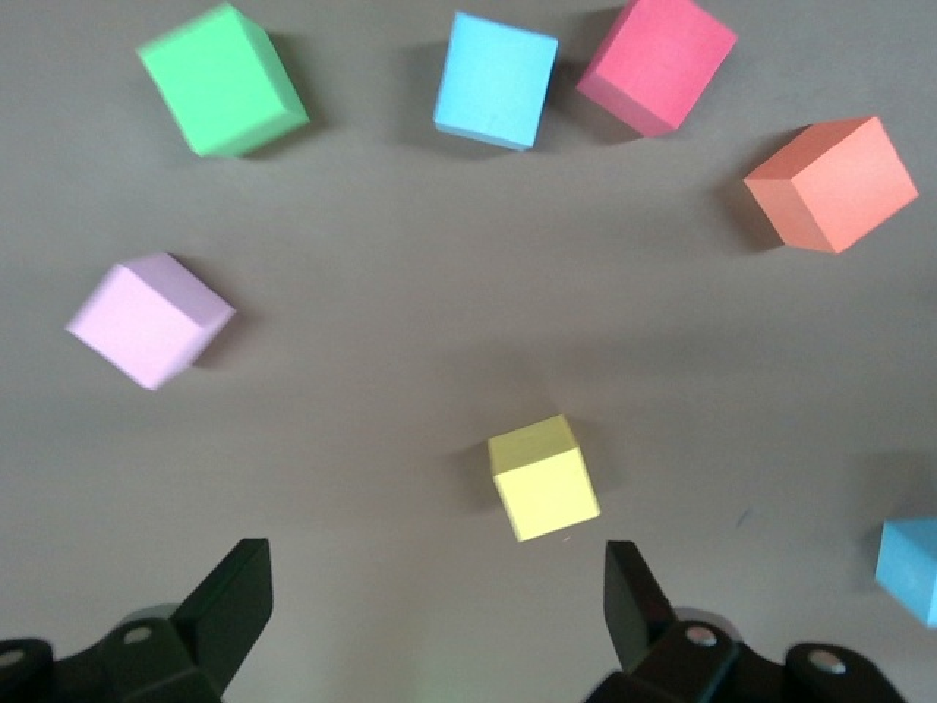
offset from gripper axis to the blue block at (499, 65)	Right: 1.0 in, up: 8.5 in.
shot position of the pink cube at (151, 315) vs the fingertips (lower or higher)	Higher.
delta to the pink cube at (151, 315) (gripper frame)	Left: 7.8 in, up: 2.8 in, forward: 8.1 in.
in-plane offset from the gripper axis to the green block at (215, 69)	Left: 5.4 in, up: 8.4 in.
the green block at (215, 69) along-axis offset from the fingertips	6.9 in.
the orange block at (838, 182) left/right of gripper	Right.
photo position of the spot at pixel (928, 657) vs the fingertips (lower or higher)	Lower.
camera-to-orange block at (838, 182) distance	13.8 in.
